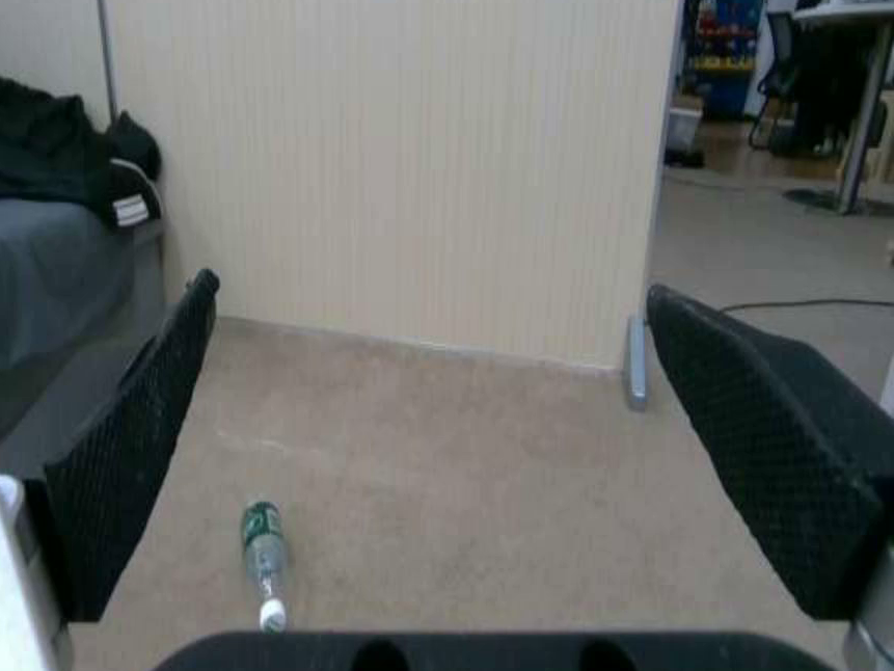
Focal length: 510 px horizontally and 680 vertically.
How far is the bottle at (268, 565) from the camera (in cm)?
67.6
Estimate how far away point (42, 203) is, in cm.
106.0
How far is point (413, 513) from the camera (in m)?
0.813
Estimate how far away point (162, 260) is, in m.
1.389
